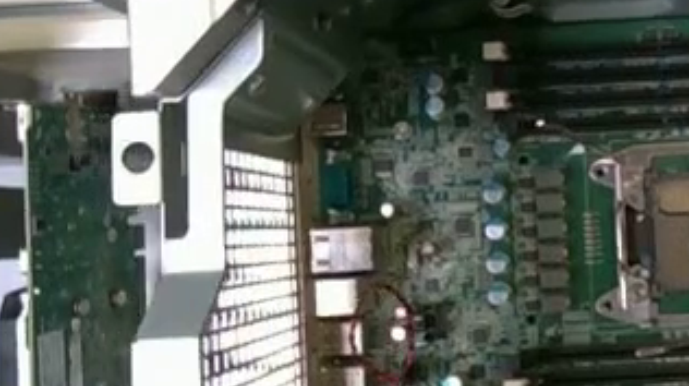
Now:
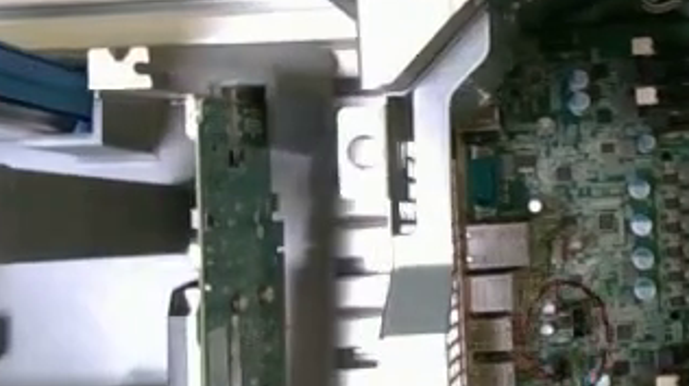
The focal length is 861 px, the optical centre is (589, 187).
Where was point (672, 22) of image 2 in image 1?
[529, 27]
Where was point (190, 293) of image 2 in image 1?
[24, 297]
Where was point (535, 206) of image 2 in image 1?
[386, 210]
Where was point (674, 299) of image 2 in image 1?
[530, 304]
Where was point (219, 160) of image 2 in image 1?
[54, 165]
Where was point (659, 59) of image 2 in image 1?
[513, 64]
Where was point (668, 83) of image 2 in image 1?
[522, 88]
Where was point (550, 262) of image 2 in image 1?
[407, 267]
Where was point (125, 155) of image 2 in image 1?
out of view
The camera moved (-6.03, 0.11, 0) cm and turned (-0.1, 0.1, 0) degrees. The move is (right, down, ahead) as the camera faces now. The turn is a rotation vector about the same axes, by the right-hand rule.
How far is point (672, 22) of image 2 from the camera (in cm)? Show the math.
Match in image 1: (529, 27)
Lens distortion: small
Corrected for the turn = (529, 27) rotated by (0.1, -0.1, 0) degrees = (527, 25)
Parallax in x = 527 - 672 = -145 px
Pixels from centre = 527 - 589 = -62 px
Depth = (focal length * move right - pixels from centre * move ahead) / parallax = (861 * (-6.03) - (-62) * 0) / (-145) = (-5191.83 - 0) / (-145) = -5191.83 / (-145) = 35.8 cm
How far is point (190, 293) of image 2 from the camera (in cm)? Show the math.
Match in image 1: (24, 297)
Lens distortion: too large to triangulate
Depth: about 30.1 cm
